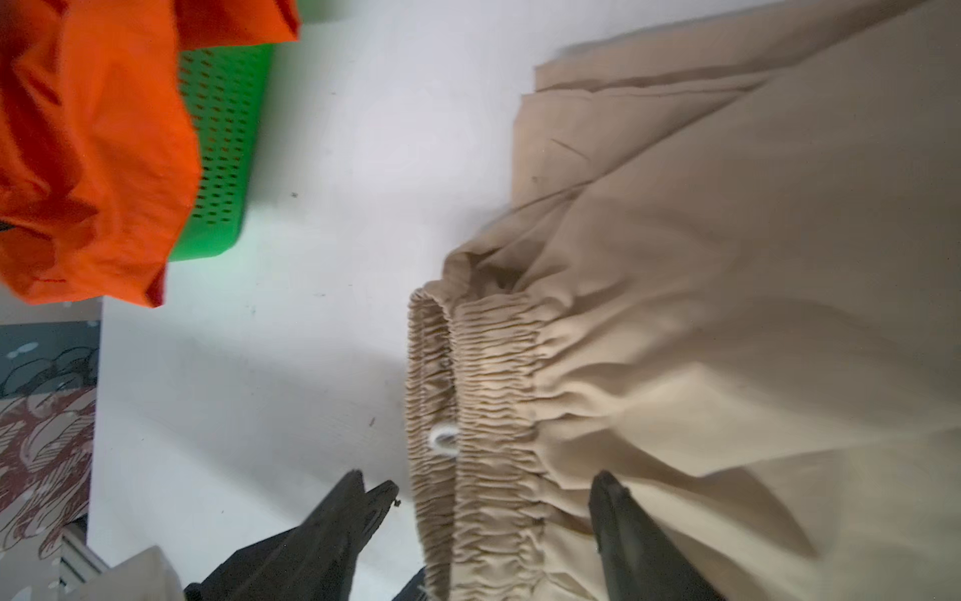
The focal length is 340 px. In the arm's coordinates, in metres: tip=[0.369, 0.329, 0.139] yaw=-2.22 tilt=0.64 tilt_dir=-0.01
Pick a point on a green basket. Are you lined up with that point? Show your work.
Green basket: pixel (221, 73)
Where the gripper would land if lowered vertically: (555, 391)
Gap right in the image ≈ -0.242 m
Gap up in the image ≈ 0.215 m
Image right, in the arm's axes = (cos(yaw), sin(yaw)) = (cos(-2.22), sin(-2.22)) = (-0.605, -0.797)
Image up, in the arm's axes = (-sin(yaw), cos(yaw)) = (0.797, -0.605)
Move = gap right · image right + gap up · image up = -0.242 · (-0.605, -0.797) + 0.215 · (0.797, -0.605) = (0.318, 0.063) m
Target = tip + move = (0.369, 0.329) + (0.318, 0.063) = (0.687, 0.392) m
Length of the move = √(0.318² + 0.063²) = 0.324 m
Lined up (within 0.02 m)? 0.324 ≥ 0.02, so no
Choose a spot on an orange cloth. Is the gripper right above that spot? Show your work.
Orange cloth: pixel (98, 138)
Where the gripper would land if lowered vertically: (555, 391)
Gap right in the image ≈ -0.253 m
Gap up in the image ≈ 0.143 m
Image right, in the arm's axes = (cos(yaw), sin(yaw)) = (cos(-2.22), sin(-2.22)) = (-0.605, -0.797)
Image up, in the arm's axes = (-sin(yaw), cos(yaw)) = (0.797, -0.605)
Move = gap right · image right + gap up · image up = -0.253 · (-0.605, -0.797) + 0.143 · (0.797, -0.605) = (0.267, 0.115) m
Target = tip + move = (0.369, 0.329) + (0.267, 0.115) = (0.636, 0.444) m
Length of the move = √(0.267² + 0.115²) = 0.291 m
Lined up (within 0.02 m)? 0.291 ≥ 0.02, so no
